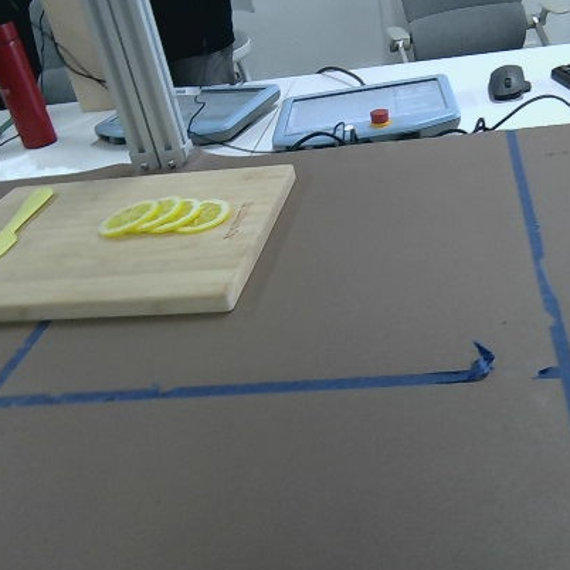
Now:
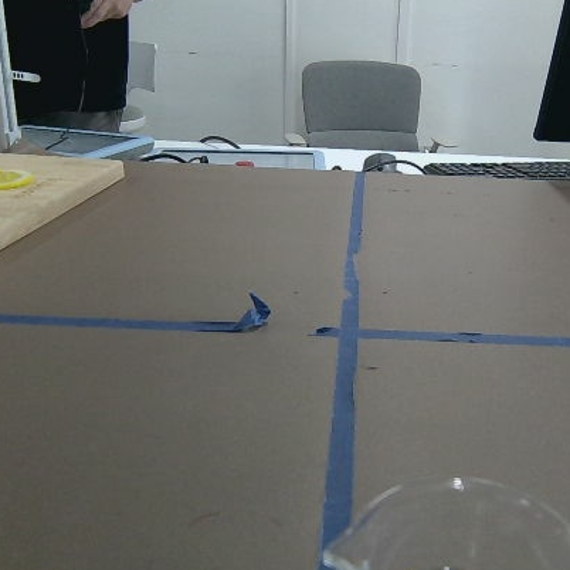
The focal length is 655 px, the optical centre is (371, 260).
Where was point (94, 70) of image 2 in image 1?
[201, 10]
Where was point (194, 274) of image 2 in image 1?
[408, 308]
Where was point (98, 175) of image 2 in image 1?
[280, 189]
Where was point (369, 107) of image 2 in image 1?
out of view
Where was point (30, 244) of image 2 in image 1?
[257, 288]
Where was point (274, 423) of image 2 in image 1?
[538, 489]
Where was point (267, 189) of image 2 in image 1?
[429, 174]
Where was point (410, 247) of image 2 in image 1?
out of view
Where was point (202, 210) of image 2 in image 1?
[381, 216]
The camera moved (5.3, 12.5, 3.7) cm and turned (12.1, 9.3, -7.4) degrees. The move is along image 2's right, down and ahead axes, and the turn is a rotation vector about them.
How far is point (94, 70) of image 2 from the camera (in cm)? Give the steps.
In image 1: (201, 10)
Lens distortion: small
Corrected for the turn = (201, 10) rotated by (-12.1, -9.3, 7.4) degrees = (121, 124)
Parallax in y = 124 - 70 = 54 px
Pixels from centre = 124 - 260 = -136 px
Depth = (focal length · move down - pixels from centre · move ahead) / parallax = (655 · 12.5 - (-136) · 3.7) / 54 = (8187.5 - (-503.2)) / 54 = 8690.7 / 54 = 160.9 cm
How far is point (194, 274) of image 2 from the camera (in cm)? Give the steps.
In image 1: (408, 308)
Lens distortion: small
Corrected for the turn = (408, 308) rotated by (-12.1, -9.3, 7.4) degrees = (285, 450)
Parallax in y = 450 - 274 = 176 px
Pixels from centre = 450 - 260 = 190 px
Depth = (focal length · move down - pixels from centre · move ahead) / parallax = (655 · 12.5 - 190 · 3.7) / 176 = (8187.5 - 703) / 176 = 7484.5 / 176 = 42.5 cm
